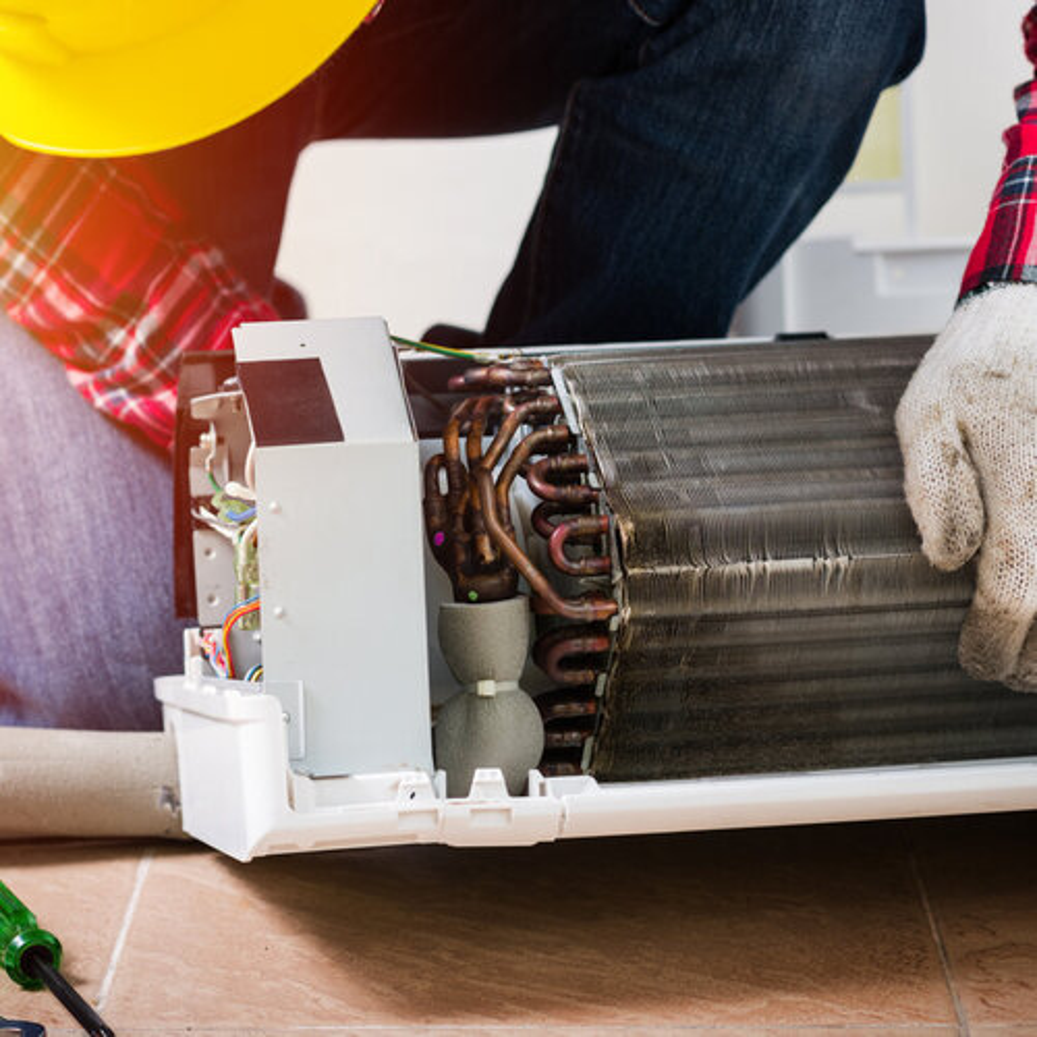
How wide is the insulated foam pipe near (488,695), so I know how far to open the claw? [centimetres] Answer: 4.5 cm
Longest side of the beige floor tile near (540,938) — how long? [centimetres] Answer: 41.5 cm
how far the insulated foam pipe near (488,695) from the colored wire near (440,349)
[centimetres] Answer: 22.9 cm
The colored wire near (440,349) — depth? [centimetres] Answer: 121.6 cm
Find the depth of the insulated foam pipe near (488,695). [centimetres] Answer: 108.9 cm
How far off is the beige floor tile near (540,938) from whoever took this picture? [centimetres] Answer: 110.4 cm
